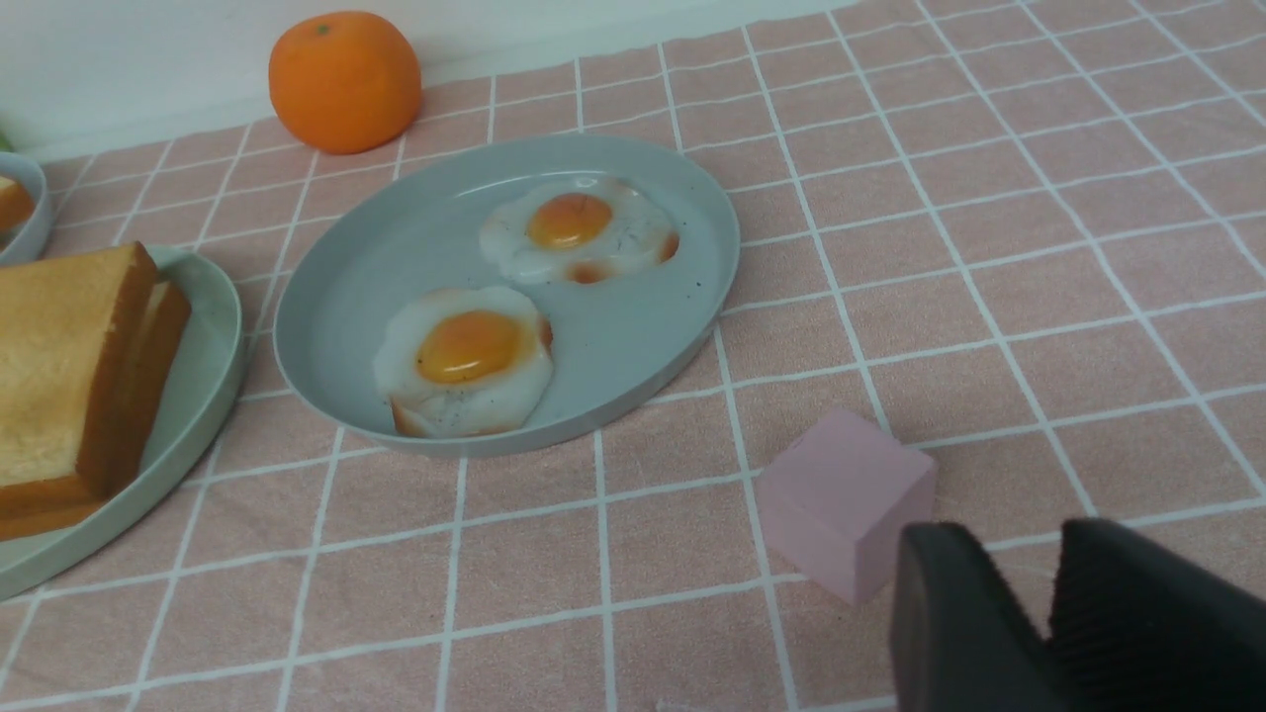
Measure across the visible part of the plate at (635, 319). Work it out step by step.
True size ≈ 18.3 cm
Edges: (279, 363), (738, 232)
Apparent size = √((738 - 279)² + (363 - 232)²) = 477 px
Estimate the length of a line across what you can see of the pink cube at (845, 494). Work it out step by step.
True size ≈ 4.5 cm
Edges: (798, 568), (885, 433)
Apparent size = √((885 - 798)² + (568 - 433)²) = 161 px
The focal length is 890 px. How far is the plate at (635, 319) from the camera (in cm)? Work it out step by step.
Depth = focal length · true size / apparent size = 890 · 18.3 / 477 = 34.1 cm
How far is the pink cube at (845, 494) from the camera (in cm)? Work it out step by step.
Depth = focal length · true size / apparent size = 890 · 4.5 / 161 = 24.9 cm
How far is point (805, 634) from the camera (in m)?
0.246
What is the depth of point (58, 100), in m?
0.535
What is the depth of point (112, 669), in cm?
27.8
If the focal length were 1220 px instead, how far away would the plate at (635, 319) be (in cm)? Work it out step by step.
Depth = focal length · true size / apparent size = 1220 · 18.3 / 477 = 46.8 cm
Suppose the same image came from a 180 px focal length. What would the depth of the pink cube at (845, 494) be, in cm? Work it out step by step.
Depth = focal length · true size / apparent size = 180 · 4.5 / 161 = 5.0 cm
